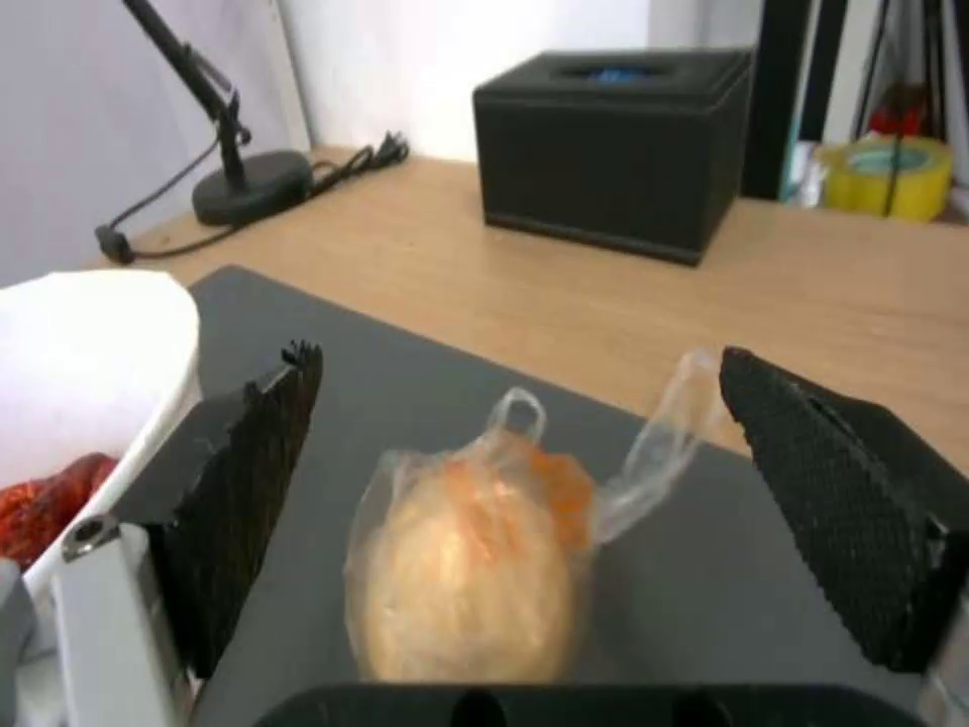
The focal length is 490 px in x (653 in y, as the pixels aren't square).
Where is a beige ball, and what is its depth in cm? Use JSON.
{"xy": [469, 592], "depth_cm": 13.6}
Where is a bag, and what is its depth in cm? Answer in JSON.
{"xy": [475, 538], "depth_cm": 14.2}
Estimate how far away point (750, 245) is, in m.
0.343
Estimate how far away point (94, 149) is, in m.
0.681
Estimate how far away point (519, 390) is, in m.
0.271
